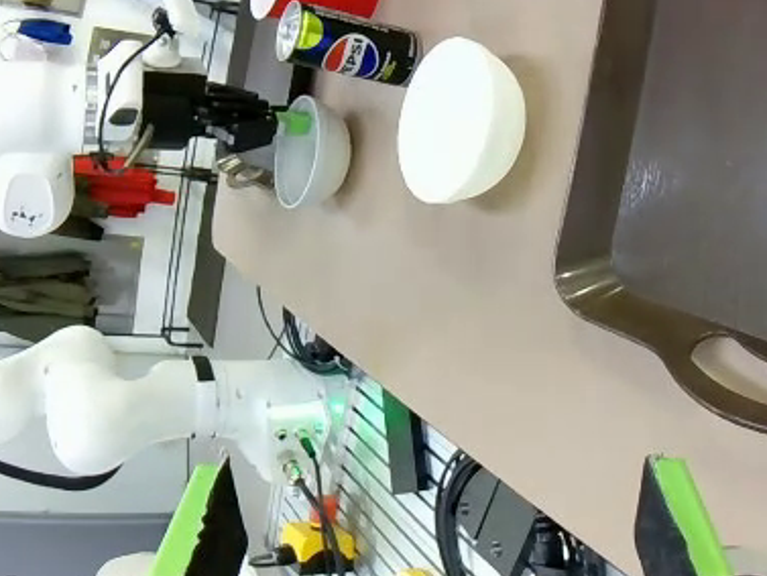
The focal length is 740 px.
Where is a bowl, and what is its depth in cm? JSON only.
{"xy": [310, 163], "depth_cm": 69.8}
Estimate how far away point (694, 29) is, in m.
0.36
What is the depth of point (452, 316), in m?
0.55
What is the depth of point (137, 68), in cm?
59.0
